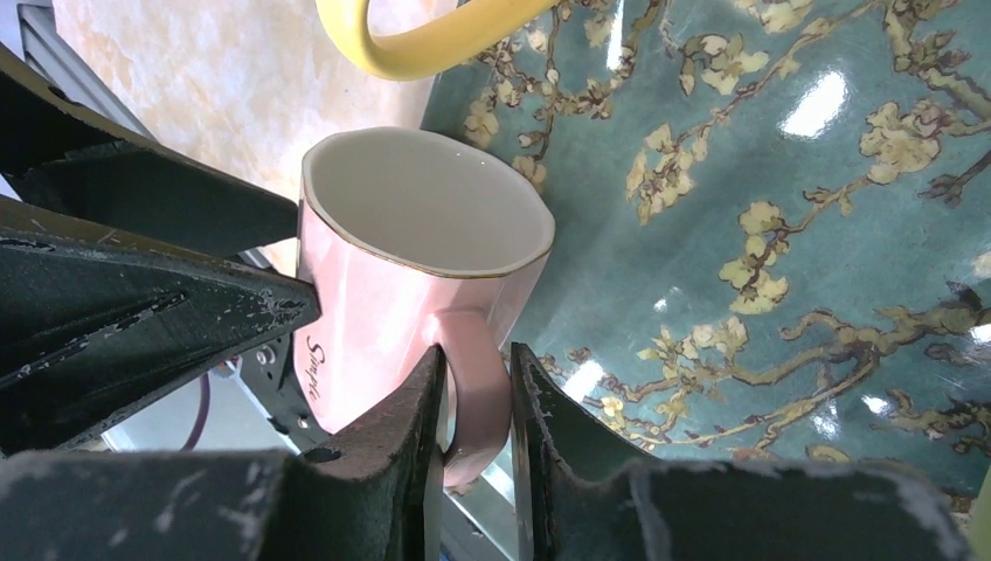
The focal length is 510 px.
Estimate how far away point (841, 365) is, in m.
0.147
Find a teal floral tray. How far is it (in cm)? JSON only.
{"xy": [745, 139], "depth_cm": 14.4}
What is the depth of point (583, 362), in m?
0.202
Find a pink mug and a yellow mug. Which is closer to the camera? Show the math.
Pink mug: pixel (428, 222), depth ≈ 15.2 cm
Yellow mug: pixel (417, 53), depth ≈ 11.6 cm
Depths: 11.6 < 15.2
Closer: yellow mug
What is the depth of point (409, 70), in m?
0.116
